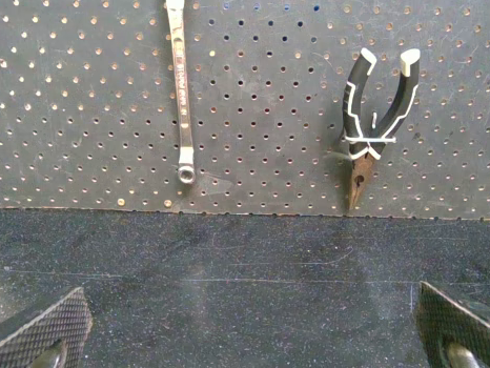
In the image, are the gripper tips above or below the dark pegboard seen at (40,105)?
below
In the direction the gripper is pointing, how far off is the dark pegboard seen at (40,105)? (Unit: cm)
25
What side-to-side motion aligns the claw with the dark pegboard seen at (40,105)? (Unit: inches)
left 9
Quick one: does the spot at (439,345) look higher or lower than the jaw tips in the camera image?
lower
